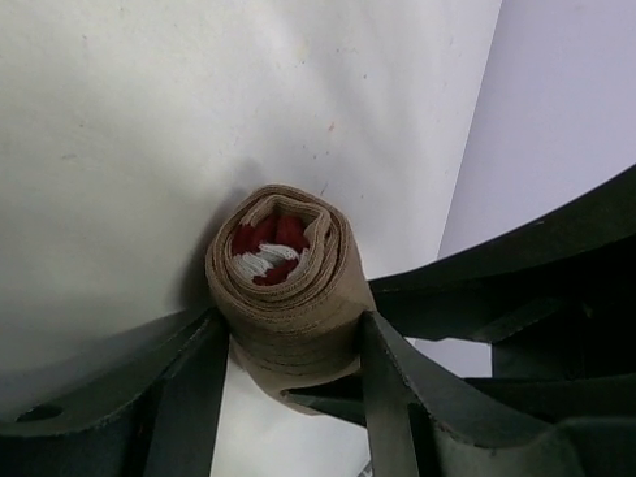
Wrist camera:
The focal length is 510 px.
Operator: Let me check the distance from point 236,139 to point 229,72. (in mm)
Robot: 19 mm.
Operator: Distance of point 13,29 relative to point 99,404, in mm?
Robot: 60 mm.
Operator: distance camera point 236,139
(in mm)
Robot: 149 mm.
Operator: is point 461,11 behind point 116,386 depth-wise
Write 1 for yes and 0 for no.
Robot: 1
Operator: Depth reading at point 229,72, in mm?
Robot: 138 mm.
Operator: Estimate the camera's range to point 99,404. (in mm)
Robot: 77 mm.
